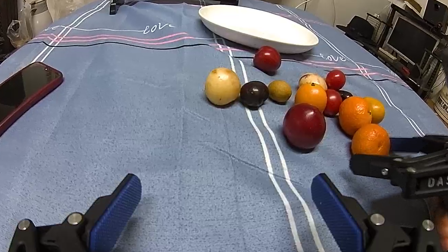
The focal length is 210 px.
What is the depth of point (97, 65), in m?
0.23
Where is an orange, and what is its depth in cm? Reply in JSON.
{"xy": [370, 139], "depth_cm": 16.5}
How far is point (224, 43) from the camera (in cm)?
35.0
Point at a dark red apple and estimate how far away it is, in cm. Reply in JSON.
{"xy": [304, 123], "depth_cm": 16.8}
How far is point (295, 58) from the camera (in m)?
0.36
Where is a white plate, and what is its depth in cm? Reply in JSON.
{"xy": [253, 28], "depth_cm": 43.8}
